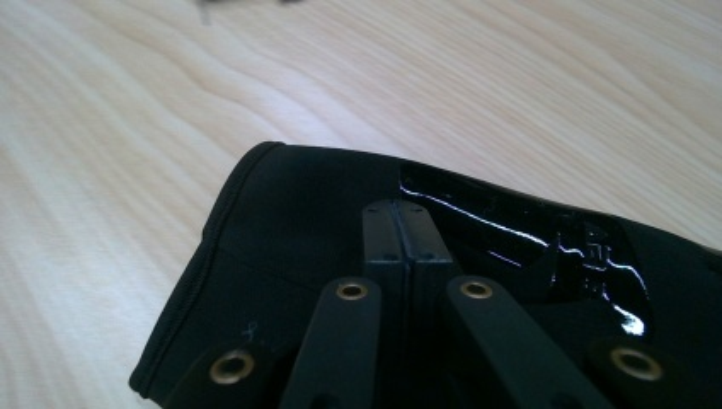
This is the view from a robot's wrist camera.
Would point 159,31 be more than 0.1 m from the camera in this shot? (yes/no)
Yes
I need to know: is point 295,191 nearer the camera than point 555,38 is? (yes/no)
Yes
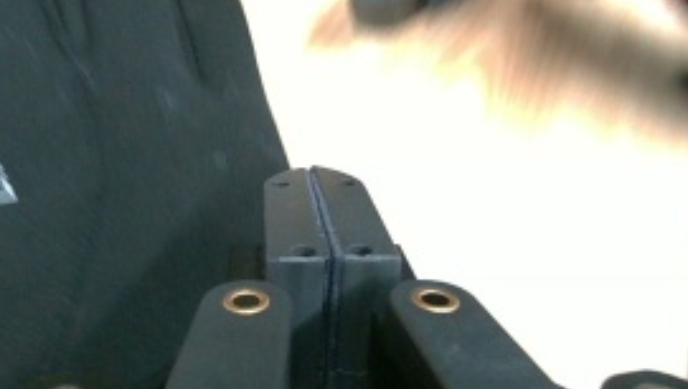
Would point 26,199 be more than 0.2 m from the camera in this shot? (yes/no)
No
I need to know: is point 666,242 nearer the camera than point 379,115 is? (yes/no)
No
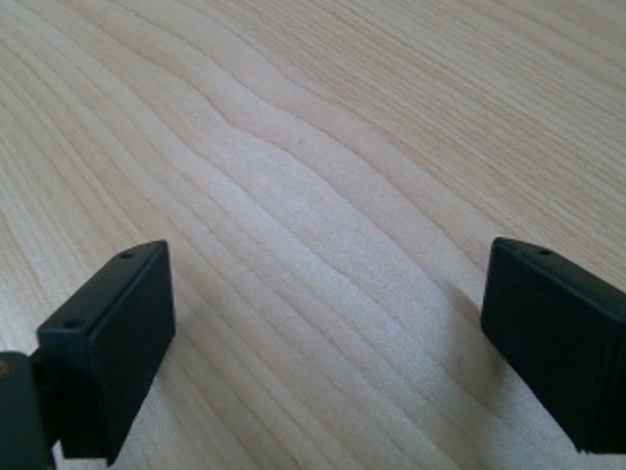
Would point 329,118 be more than 0.07 m from the camera in this shot? (yes/no)
Yes
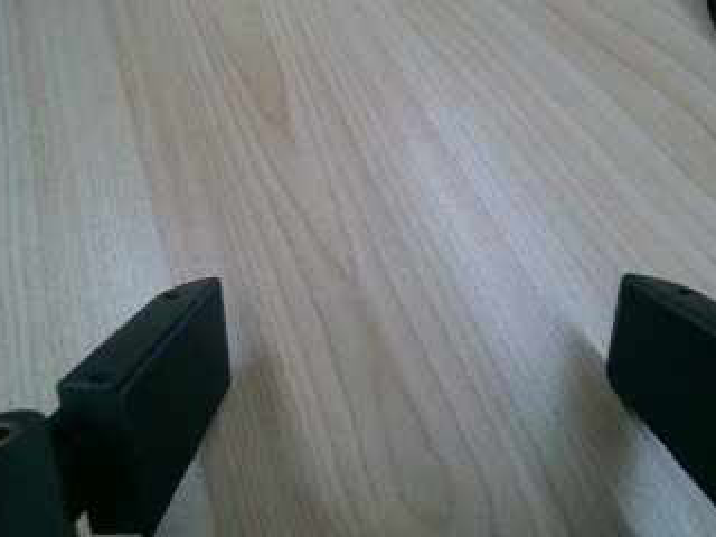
Would point 513,381 be more than 0.05 m from the camera in this shot? (yes/no)
Yes
